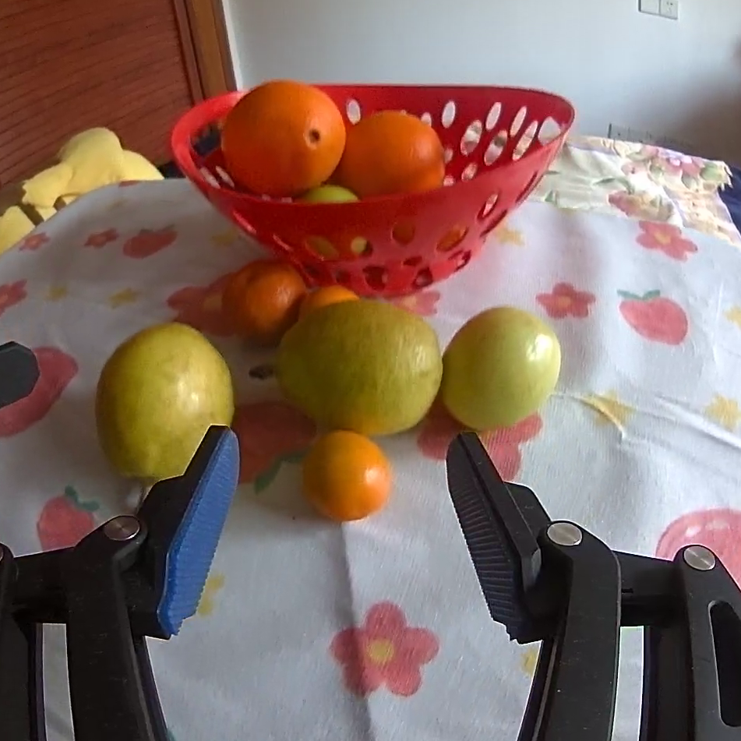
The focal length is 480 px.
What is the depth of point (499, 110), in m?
0.318
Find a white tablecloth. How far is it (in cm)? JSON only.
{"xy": [626, 483], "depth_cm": 16.7}
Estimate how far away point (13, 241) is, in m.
0.563
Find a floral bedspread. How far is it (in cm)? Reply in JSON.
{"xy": [666, 177], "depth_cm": 96.5}
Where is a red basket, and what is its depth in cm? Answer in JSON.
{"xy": [480, 220], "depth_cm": 22.0}
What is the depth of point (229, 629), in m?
0.142
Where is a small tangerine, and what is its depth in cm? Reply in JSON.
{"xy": [345, 476], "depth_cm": 16.2}
